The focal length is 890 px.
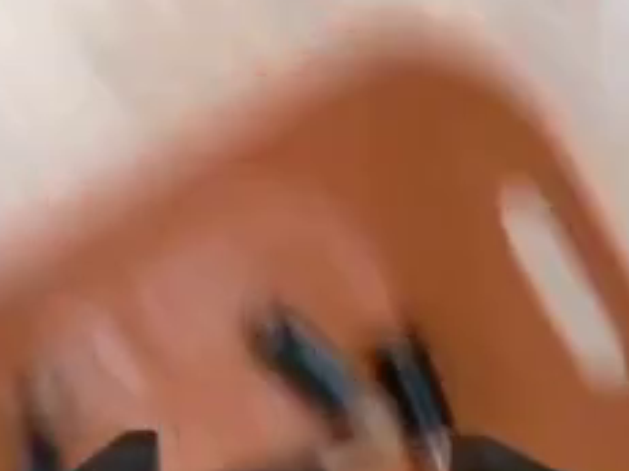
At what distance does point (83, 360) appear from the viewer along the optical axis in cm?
21.5

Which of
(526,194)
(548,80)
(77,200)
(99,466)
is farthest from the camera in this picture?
(548,80)

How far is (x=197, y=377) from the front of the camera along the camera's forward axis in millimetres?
227

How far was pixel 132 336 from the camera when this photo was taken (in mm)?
222

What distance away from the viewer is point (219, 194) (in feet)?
0.775

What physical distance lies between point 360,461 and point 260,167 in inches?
3.32

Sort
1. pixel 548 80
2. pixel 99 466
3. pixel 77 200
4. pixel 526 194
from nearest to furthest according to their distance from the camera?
pixel 99 466 → pixel 526 194 → pixel 77 200 → pixel 548 80

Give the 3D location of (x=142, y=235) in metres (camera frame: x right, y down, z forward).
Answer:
(-0.045, 0.000, 0.228)

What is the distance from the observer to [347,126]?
0.221 meters

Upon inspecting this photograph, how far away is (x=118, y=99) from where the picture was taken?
23.3 cm

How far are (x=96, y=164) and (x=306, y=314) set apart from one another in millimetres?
69

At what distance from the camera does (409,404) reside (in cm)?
24.1

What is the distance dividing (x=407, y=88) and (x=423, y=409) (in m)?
0.091

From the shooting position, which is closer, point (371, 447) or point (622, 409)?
point (622, 409)

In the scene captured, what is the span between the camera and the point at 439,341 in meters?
0.244

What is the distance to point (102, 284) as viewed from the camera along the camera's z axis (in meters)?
0.221

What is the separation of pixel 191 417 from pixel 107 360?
0.027 m

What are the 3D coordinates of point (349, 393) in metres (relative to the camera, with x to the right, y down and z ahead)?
(0.009, 0.043, 0.239)

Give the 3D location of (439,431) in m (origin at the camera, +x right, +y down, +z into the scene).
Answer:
(0.034, 0.054, 0.244)

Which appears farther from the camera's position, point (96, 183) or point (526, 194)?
point (96, 183)

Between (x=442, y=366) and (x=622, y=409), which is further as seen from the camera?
(x=442, y=366)

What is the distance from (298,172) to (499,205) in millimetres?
57

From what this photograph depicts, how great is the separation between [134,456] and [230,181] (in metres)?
0.149
